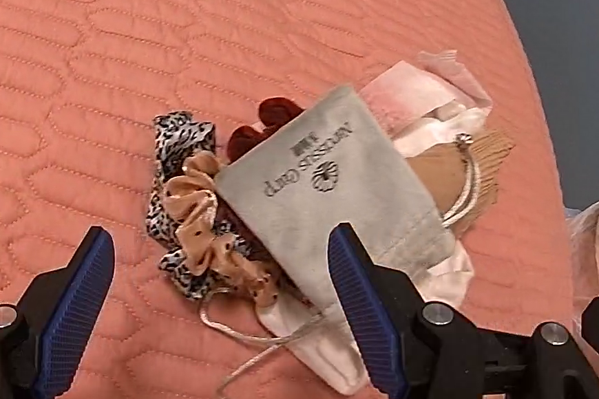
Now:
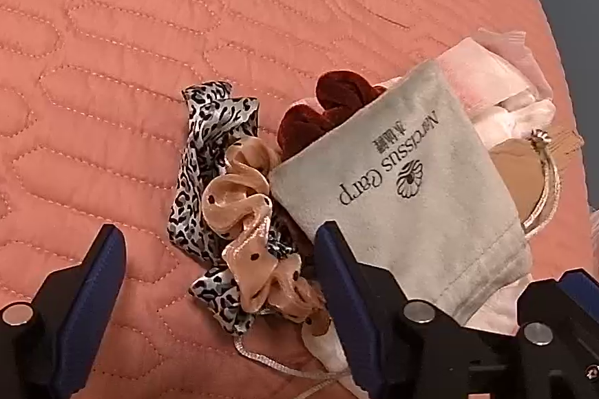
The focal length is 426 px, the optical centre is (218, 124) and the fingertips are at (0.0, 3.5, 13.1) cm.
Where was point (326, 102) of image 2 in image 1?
[267, 122]
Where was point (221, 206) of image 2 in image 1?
[175, 198]
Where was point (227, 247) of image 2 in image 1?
[179, 227]
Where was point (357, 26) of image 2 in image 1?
[311, 60]
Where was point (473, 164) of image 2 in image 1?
[386, 164]
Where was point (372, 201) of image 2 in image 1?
[292, 194]
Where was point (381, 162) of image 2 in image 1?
[297, 163]
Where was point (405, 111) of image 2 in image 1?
[318, 124]
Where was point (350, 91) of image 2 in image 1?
[282, 113]
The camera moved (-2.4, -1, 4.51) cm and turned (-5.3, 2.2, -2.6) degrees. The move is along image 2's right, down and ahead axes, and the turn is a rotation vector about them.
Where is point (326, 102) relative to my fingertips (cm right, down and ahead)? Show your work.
In image 1: (267, 122)
Lens distortion: small
Without the rotation = (267, 122) rotated by (5.3, -2.2, 2.6) degrees = (252, 84)
Parallax in x = 252 - 326 = -74 px
Pixels from centre = 252 - 218 = 34 px
Depth = (focal length · move right - pixels from centre · move ahead) / parallax = (426 · (-2.4) - 34 · 4.51) / (-74) = (-1022.4 - 153.34) / (-74) = -1175.74 / (-74) = 15.9 cm
Right of the camera = (x - centre x) · depth / focal length = (326 - 218) · 15.9 / 426 = 4.0 cm
Down from the camera = (y - centre y) · depth / focal length = (102 - 124) · 15.9 / 426 = -0.8 cm
Offset = (right, down, depth) - fingertips = (4.0, -0.8, 15.9) - (0.0, 3.5, 13.1) = (4.0, -4.3, 2.8) cm
If I closed now, would that point be between the fingertips? no
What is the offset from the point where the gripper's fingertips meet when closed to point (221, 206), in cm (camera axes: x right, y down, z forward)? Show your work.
In image 1: (175, 198)
Lens distortion: small
Without the rotation = (175, 198) rotated by (5.3, -2.2, 2.6) degrees = (157, 156)
Parallax in x = 157 - 221 = -64 px
Pixels from centre = 157 - 218 = -61 px
Depth = (focal length · move right - pixels from centre · move ahead) / parallax = (426 · (-2.4) - (-61) · 4.51) / (-64) = (-1022.4 - (-275.11)) / (-64) = -747.29 / (-64) = 11.7 cm
Right of the camera = (x - centre x) · depth / focal length = (221 - 218) · 11.7 / 426 = 0.1 cm
Down from the camera = (y - centre y) · depth / focal length = (206 - 124) · 11.7 / 426 = 2.3 cm
Offset = (right, down, depth) - fingertips = (0.1, 2.3, 11.7) - (0.0, 3.5, 13.1) = (0.1, -1.2, -1.4) cm
If I closed now, would that point be between the fingertips? maybe
